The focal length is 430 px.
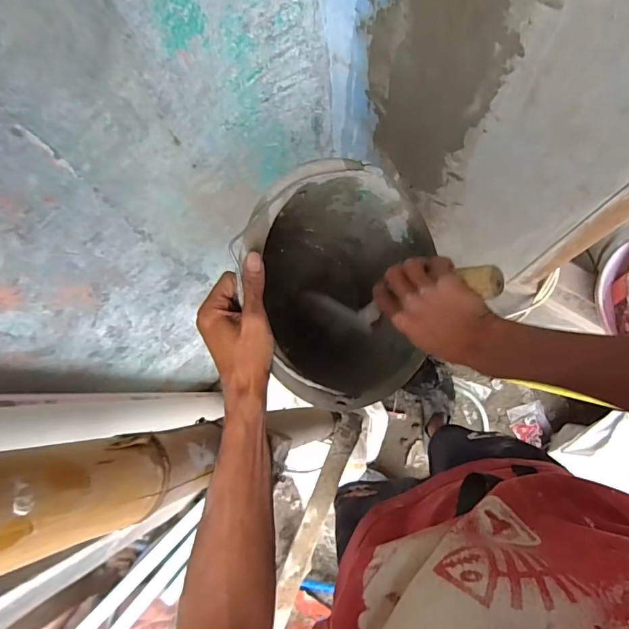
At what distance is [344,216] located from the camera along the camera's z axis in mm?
543

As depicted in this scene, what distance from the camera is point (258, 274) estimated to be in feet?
1.255

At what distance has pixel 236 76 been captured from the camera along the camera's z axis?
0.518 metres

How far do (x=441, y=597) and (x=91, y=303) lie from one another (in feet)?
1.842

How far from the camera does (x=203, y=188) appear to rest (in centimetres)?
62.4

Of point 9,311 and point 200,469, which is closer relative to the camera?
point 200,469

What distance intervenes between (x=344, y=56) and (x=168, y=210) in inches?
13.21

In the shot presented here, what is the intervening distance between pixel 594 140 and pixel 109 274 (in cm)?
64.2

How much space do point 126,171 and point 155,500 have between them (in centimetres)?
36.3

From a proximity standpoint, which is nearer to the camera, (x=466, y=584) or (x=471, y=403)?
(x=466, y=584)

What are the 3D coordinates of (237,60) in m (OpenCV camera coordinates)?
(-0.088, -0.297, 0.501)

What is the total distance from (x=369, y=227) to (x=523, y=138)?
0.767 ft

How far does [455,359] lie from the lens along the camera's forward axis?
383mm

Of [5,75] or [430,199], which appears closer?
[5,75]

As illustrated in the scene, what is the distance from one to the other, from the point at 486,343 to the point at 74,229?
0.457 metres

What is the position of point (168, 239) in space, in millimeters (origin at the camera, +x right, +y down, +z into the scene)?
(-215, -113, 657)

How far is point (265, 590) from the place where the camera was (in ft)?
1.199

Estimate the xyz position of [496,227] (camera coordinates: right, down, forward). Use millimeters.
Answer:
(328, -157, 746)

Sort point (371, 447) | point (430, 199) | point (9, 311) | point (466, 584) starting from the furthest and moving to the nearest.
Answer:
point (371, 447)
point (430, 199)
point (9, 311)
point (466, 584)

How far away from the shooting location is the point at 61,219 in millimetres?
480

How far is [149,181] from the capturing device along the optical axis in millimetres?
542

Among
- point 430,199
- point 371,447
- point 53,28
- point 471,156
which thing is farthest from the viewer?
point 371,447

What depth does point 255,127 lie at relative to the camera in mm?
612
